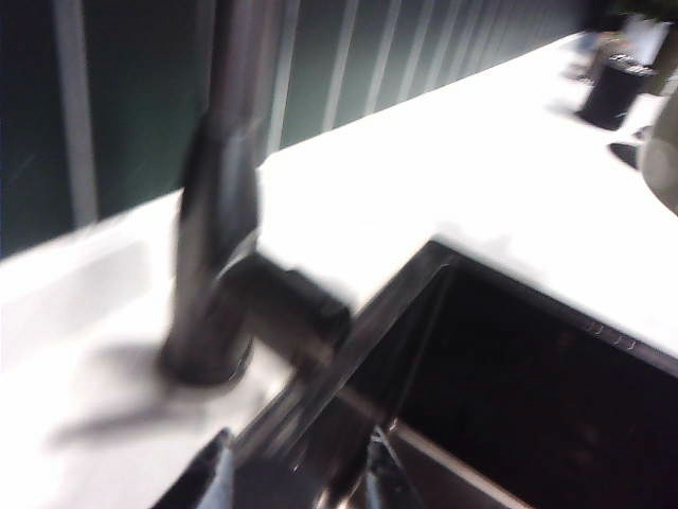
Is the faucet near (234, 297) located at the right of the gripper, in this picture? Return a boolean. Answer: false
If the hand keeps moving straight where it points, how far until the fingertips are level with the faucet near (234, 297)? Write numbers in words. Answer: eleven centimetres
